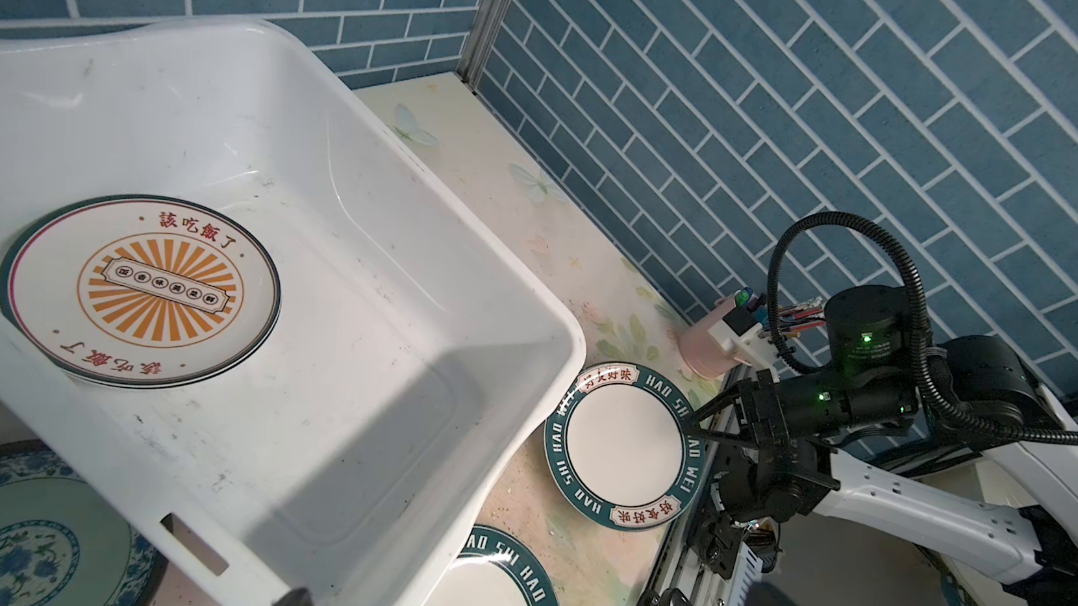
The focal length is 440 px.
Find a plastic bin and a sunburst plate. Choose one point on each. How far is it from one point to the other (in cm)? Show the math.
Plastic bin: pixel (392, 330), depth ~ 47.9 cm
Sunburst plate: pixel (143, 290), depth ~ 36.2 cm
Gap in the image plane ~ 17.3 cm
Depth gap = 47.9 - 36.2 = 11.7 cm
Total distance = sqrt(gap in the image plane**2 + depth gap**2) = sqrt(17.3**2 + 11.7**2) = 20.9 cm
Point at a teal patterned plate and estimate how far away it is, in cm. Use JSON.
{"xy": [15, 567], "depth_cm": 27.6}
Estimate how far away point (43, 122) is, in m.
0.311
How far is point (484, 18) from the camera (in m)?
0.762
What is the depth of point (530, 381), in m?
0.423
